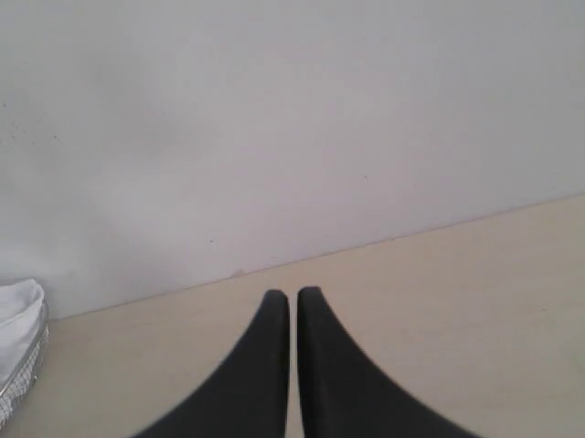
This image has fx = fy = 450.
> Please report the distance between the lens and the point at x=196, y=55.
~46.6 cm
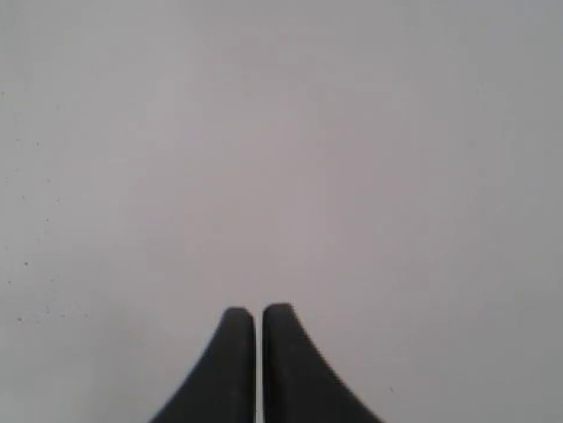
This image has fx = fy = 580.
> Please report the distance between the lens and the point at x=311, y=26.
~63.1 cm
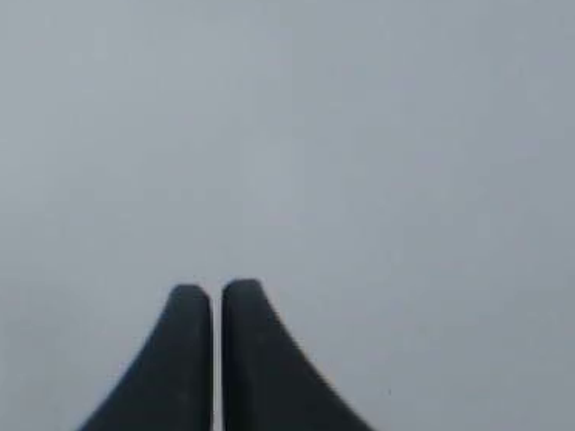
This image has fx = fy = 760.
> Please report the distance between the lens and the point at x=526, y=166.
~63.8 cm
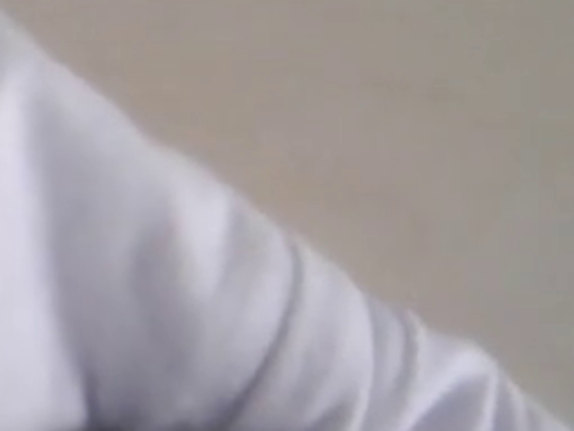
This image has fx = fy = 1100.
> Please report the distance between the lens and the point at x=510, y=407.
~12.3 cm
